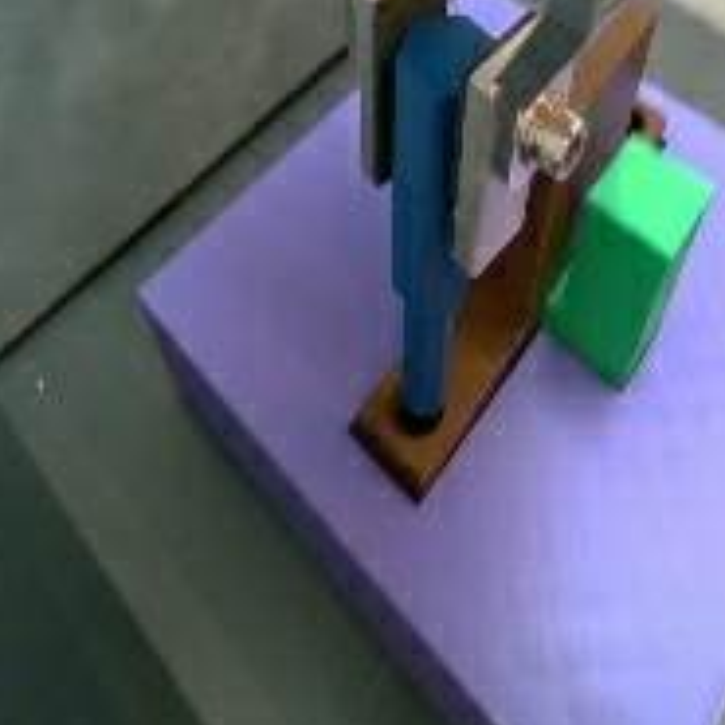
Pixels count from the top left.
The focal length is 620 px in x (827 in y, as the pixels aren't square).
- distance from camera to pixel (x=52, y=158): 31 cm
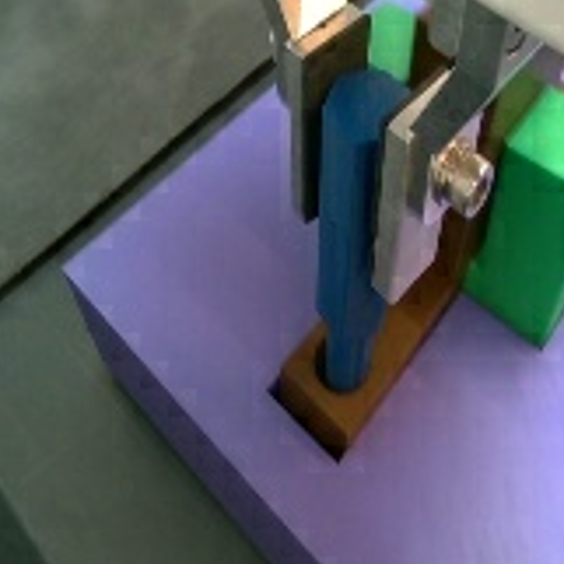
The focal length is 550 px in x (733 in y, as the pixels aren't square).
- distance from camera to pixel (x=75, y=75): 33 cm
